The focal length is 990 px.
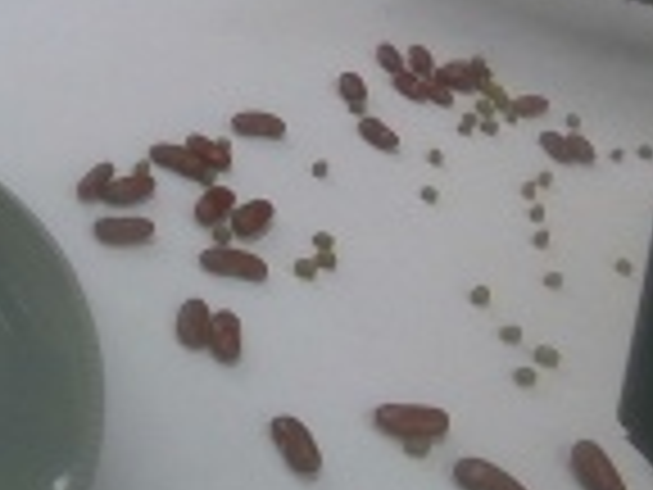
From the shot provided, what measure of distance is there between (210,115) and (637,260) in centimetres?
13.1

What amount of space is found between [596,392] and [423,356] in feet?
0.138

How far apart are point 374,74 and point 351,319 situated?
0.134 m

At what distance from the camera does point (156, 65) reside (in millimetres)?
331

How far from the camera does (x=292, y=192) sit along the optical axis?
29.4 centimetres

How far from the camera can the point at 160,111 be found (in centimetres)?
30.9

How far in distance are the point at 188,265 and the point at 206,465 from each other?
0.063m

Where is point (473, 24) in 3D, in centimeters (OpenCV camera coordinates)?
(5.7, -9.0, 42.0)

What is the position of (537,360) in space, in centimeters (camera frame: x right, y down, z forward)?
(5.0, 2.8, 26.5)

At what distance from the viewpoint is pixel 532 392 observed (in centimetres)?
25.6

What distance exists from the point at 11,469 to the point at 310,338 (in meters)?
0.085

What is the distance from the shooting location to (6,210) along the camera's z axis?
0.214 m

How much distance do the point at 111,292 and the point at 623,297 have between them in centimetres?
14.3

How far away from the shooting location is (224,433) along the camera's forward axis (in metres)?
0.217

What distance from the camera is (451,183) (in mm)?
321

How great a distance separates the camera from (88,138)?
11.31 inches

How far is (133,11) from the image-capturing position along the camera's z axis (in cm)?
35.7

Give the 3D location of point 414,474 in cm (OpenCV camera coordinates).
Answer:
(1.7, 4.9, 22.4)
